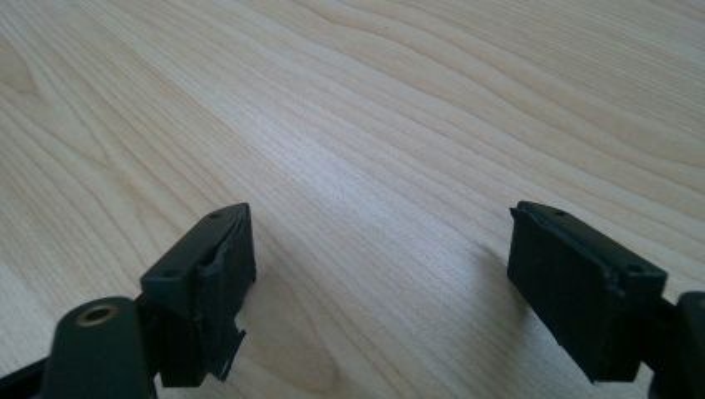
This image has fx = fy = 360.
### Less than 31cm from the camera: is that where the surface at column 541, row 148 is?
yes

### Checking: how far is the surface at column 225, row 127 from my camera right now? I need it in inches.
5.1in

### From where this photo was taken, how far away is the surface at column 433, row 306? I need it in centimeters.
9.9cm

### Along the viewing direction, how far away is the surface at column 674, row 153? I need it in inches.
4.9in

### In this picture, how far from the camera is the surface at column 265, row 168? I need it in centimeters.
12.1cm

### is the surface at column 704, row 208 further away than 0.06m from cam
yes

